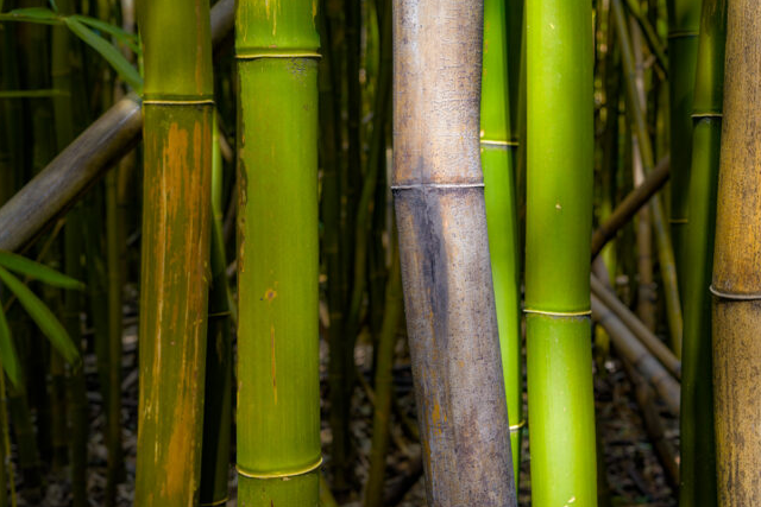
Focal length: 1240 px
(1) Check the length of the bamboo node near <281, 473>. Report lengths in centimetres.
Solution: 7.3 centimetres.
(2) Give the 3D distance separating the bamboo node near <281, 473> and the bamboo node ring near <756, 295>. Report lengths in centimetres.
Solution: 44.5 centimetres.
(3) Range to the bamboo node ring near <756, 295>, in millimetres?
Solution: 1058 millimetres.
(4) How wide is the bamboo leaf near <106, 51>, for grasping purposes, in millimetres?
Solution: 18 millimetres.
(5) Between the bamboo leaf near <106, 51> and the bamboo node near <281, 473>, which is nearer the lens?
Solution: The bamboo node.
